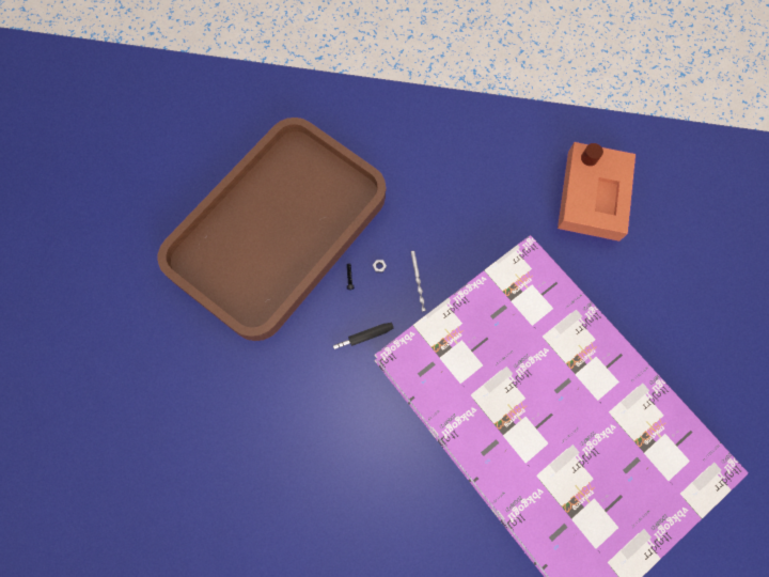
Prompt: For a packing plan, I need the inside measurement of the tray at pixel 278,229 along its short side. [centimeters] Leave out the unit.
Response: 10

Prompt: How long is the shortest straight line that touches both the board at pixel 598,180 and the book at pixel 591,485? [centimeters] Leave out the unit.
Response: 3

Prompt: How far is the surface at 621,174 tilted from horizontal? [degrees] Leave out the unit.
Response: 1

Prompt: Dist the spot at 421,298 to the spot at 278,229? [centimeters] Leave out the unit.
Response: 13

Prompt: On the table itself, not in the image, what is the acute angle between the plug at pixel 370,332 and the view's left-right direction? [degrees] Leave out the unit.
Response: 21

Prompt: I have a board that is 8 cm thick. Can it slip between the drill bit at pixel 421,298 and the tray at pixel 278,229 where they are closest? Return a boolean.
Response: False

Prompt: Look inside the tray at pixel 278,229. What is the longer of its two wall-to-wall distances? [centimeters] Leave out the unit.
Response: 16

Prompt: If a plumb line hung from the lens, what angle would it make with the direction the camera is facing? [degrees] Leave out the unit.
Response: 17

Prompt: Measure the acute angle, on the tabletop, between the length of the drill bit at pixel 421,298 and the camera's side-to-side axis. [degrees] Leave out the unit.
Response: 81

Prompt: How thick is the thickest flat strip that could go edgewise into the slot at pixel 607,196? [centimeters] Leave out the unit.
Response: 2

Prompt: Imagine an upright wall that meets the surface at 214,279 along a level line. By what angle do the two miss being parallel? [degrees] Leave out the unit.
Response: 90

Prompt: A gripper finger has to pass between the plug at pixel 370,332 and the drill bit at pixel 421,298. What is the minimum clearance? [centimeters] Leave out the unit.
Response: 3

